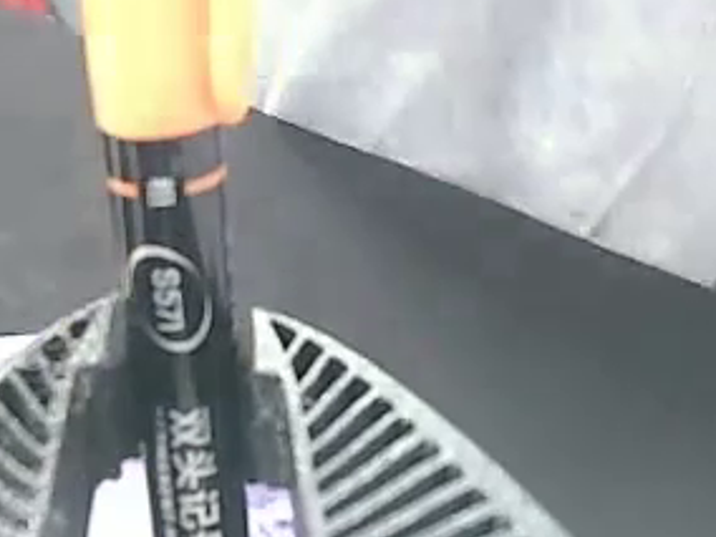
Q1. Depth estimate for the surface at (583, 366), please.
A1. approx. 16.5 in

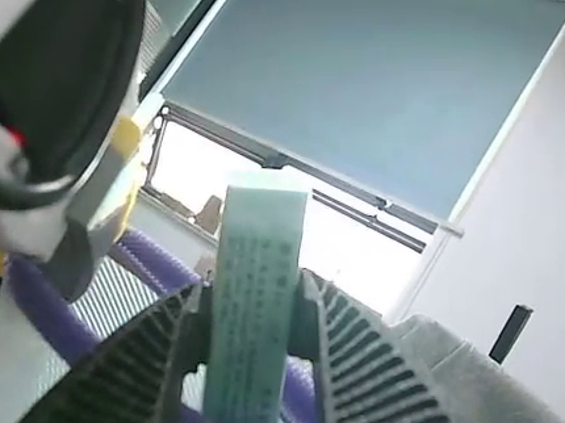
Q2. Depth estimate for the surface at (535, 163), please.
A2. approx. 79.6 in

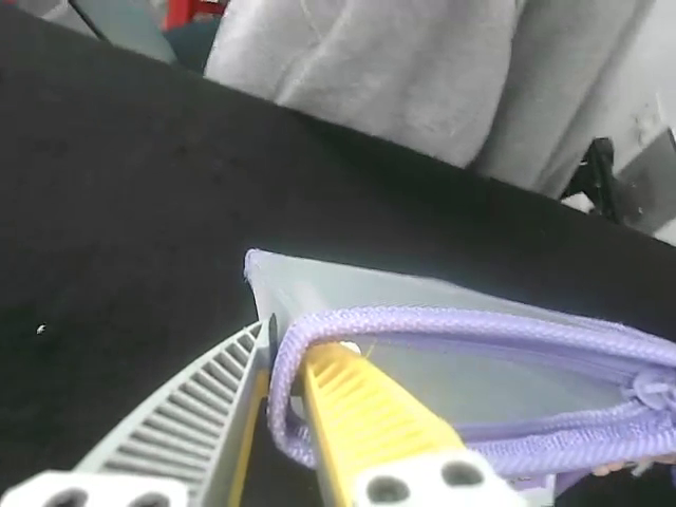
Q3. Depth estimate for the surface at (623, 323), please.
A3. approx. 13.9 in

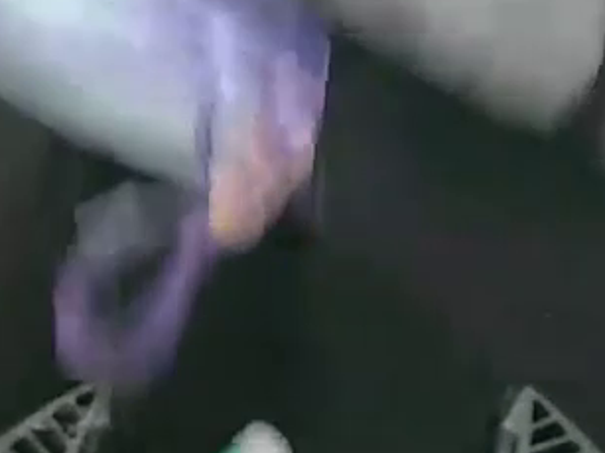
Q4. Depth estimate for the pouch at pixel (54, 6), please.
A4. approx. 8.2 in

